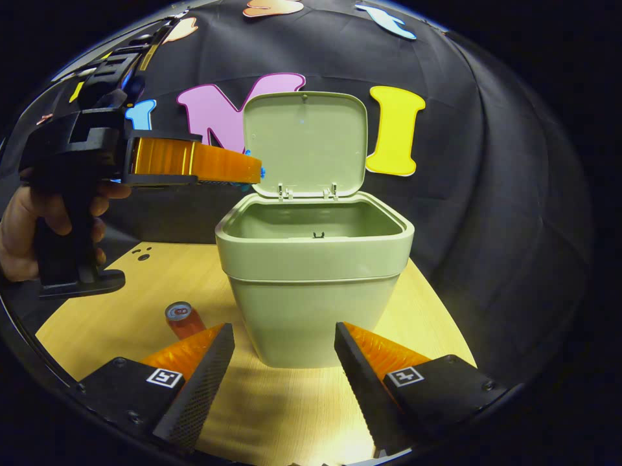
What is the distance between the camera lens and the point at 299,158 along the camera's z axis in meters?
0.301

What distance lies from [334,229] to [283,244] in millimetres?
225

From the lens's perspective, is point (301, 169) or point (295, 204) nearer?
point (301, 169)

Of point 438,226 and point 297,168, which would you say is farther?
point 438,226

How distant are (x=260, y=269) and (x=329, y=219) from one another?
0.217 metres

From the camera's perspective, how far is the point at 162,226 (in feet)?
2.082

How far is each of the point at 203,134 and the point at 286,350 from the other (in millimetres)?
587

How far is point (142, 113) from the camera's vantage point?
359mm

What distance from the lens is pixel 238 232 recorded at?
247mm

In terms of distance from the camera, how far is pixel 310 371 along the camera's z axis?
0.923 feet

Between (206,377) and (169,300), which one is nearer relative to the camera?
(206,377)

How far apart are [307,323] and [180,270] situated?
516 millimetres

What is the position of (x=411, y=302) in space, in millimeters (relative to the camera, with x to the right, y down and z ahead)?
(253, 188, 444)

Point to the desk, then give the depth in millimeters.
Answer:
[153, 285], 462 millimeters

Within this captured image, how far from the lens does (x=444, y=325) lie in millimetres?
358

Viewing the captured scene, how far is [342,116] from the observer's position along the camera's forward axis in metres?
0.265

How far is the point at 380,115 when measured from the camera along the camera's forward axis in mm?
433

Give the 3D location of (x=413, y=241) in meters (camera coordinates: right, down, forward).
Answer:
(0.358, 0.031, 0.665)
